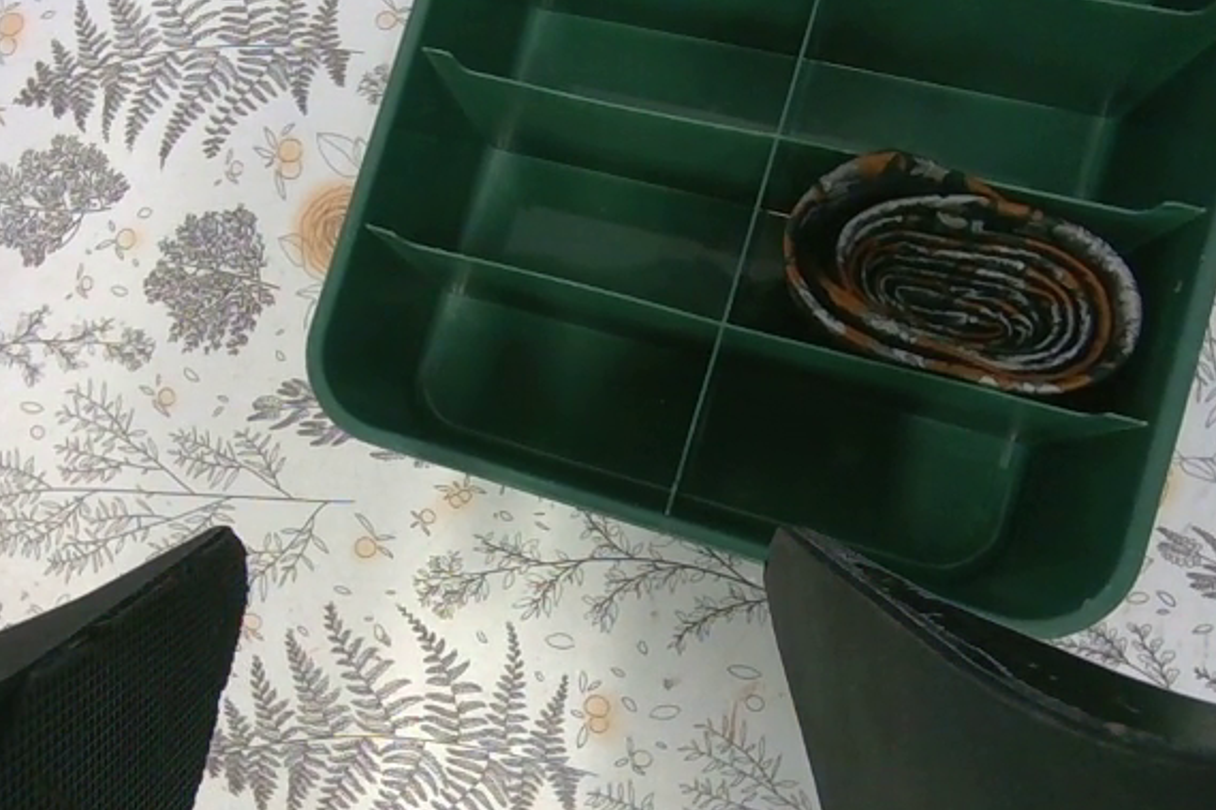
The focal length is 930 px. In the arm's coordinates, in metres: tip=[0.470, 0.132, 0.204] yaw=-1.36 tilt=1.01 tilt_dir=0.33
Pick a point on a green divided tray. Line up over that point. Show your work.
Green divided tray: at (659, 60)
Where the gripper would land: (618, 548)
Gap right in the picture ~ 0.020 m
Gap up in the picture ~ 0.186 m
Picture right, in the arm's axes = (cos(yaw), sin(yaw)) = (cos(-1.36), sin(-1.36)) = (0.209, -0.978)
Picture up, in the arm's axes = (-sin(yaw), cos(yaw)) = (0.978, 0.209)
Move = gap right * picture right + gap up * picture up = 0.020 * (0.209, -0.978) + 0.186 * (0.978, 0.209) = (0.186, 0.019) m
Target = tip + move = (0.470, 0.132) + (0.186, 0.019) = (0.656, 0.151) m
Length of the move = sqrt(0.186**2 + 0.019**2) = 0.187 m
Lined up to begin with (within 0.02 m)? 0.187 >= 0.02, so no
